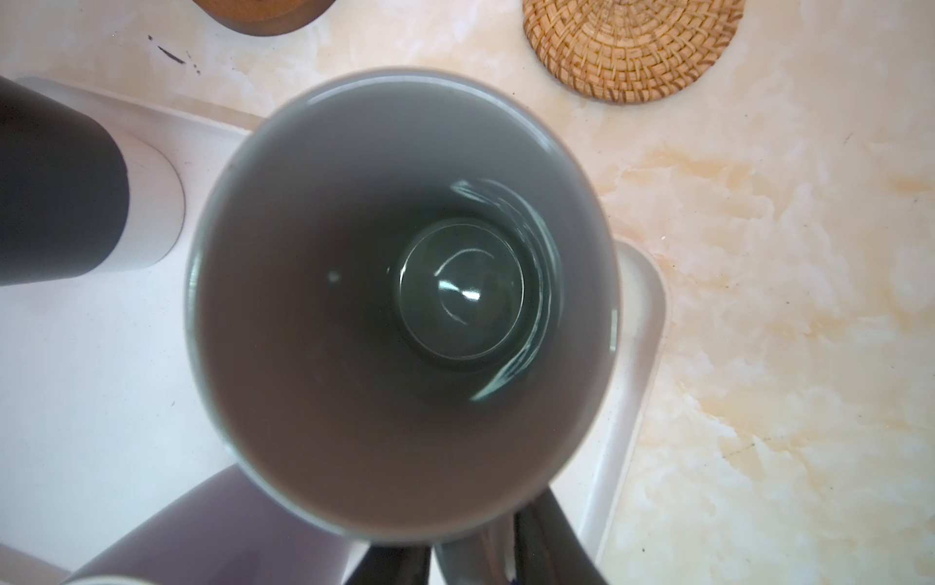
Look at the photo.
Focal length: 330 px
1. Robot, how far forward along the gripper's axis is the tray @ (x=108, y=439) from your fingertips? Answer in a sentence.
Projected onto the approach axis, the distance from the fingertips to the tray @ (x=108, y=439) comes to 7.3 centimeters.
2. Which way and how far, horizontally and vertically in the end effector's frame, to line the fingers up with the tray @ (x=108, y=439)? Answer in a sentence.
To center the tray @ (x=108, y=439) on the tool axis, the gripper moves 21.1 centimeters to the left and 7.8 centimeters down.
